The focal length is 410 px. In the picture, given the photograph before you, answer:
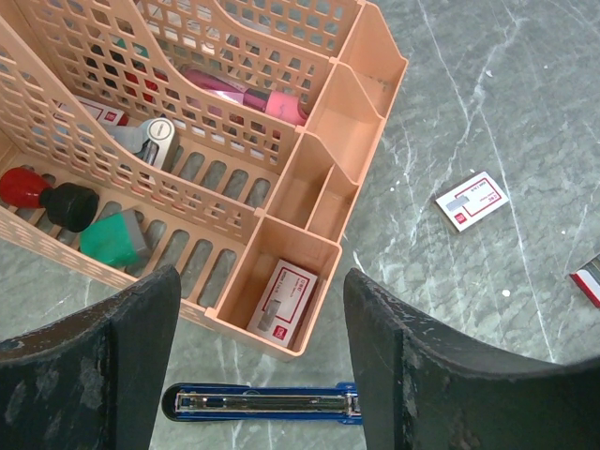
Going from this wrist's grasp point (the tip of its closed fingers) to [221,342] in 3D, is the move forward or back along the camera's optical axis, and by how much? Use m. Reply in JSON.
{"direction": "forward", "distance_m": 0.194}

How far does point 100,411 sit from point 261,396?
25.4cm

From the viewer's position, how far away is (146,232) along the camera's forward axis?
367mm

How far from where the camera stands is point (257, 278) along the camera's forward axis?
14.13 inches

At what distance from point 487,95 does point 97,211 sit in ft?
1.455

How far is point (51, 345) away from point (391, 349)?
68mm

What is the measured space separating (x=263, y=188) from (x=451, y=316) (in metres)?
0.212

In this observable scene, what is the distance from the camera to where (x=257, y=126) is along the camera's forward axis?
14.01 inches

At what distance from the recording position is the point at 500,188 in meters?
0.421

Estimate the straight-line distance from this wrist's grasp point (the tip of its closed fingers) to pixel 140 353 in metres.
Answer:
0.055

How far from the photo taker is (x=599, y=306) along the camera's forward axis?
1.291 feet

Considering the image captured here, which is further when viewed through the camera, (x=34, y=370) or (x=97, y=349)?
(x=97, y=349)

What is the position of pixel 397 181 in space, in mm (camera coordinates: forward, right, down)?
(422, 100, -45)

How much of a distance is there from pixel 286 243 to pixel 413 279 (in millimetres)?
137

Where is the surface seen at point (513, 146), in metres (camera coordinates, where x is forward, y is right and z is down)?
(0.456, 0.234, -0.086)

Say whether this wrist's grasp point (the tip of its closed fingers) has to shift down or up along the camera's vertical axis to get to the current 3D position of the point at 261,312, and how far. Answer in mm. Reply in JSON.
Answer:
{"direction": "down", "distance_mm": 56}

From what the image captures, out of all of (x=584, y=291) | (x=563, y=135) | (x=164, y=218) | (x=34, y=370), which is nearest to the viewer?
(x=34, y=370)

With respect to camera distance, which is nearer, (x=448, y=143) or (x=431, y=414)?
(x=431, y=414)

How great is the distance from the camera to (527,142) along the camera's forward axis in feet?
1.511

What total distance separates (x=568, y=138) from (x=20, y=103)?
53.9 cm

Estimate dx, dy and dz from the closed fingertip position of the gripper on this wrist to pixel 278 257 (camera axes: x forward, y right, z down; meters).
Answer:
(0.214, -0.005, 0.011)

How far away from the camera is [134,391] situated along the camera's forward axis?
99 millimetres

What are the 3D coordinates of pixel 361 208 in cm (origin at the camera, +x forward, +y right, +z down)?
(40.6, 6.0, -1.6)

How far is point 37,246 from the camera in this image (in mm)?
317

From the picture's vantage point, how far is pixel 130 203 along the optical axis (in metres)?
0.371

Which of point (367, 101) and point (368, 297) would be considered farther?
point (367, 101)

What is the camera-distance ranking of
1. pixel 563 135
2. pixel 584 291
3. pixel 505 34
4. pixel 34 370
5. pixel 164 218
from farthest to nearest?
1. pixel 505 34
2. pixel 563 135
3. pixel 584 291
4. pixel 164 218
5. pixel 34 370
